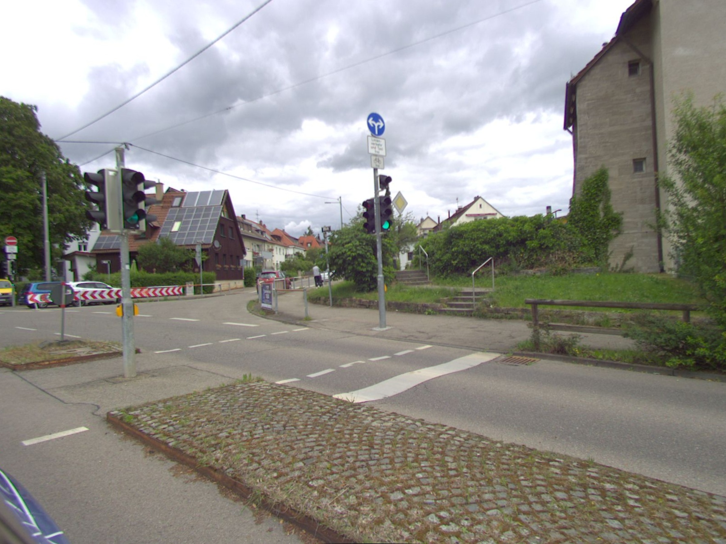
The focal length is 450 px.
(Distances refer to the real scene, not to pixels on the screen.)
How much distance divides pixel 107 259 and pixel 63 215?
863 centimetres

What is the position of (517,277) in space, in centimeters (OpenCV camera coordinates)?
(516, 18, 1492)

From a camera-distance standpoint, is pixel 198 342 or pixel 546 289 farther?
pixel 546 289

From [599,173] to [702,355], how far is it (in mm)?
10908

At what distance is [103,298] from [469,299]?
78.7ft

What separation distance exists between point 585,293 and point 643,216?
5182 millimetres

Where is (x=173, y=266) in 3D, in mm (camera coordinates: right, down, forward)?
(-15103, -441, 36662)

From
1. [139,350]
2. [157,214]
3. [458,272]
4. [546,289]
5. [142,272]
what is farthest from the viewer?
[157,214]

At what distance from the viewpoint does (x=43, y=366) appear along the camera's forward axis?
7.72 m

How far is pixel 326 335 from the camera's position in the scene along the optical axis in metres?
11.3

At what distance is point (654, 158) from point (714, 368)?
1104 cm

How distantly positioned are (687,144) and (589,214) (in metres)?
9.66

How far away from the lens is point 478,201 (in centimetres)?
7397

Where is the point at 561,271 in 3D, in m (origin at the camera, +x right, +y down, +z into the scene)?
(6.38, -0.01, 14.36)

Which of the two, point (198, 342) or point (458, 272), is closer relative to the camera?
point (198, 342)

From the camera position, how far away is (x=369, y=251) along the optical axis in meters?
15.6

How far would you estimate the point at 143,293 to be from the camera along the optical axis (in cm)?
3022

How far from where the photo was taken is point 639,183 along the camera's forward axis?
14.8m

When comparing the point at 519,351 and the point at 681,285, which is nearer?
the point at 519,351

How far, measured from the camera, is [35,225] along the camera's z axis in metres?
41.3

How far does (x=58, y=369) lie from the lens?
308 inches

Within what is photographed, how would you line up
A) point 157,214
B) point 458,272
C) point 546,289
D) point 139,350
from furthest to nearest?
point 157,214 → point 458,272 → point 546,289 → point 139,350

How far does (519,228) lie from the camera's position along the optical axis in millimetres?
15373
